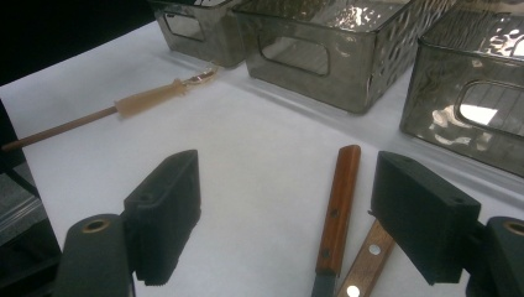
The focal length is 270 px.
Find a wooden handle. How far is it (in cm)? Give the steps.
Position in the image: (330, 256)
Edges: (328, 207), (350, 211)
Size in the image = √((350 - 328)² + (211 - 207)²) = 22 px
True size ≈ 1.3 cm
Distance from the camera = focal length · true size / size in the image = 270 · 1.3 / 22 = 16.0 cm
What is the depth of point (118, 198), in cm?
22.2
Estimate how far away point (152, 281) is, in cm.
6.8
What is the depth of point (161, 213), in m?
0.07
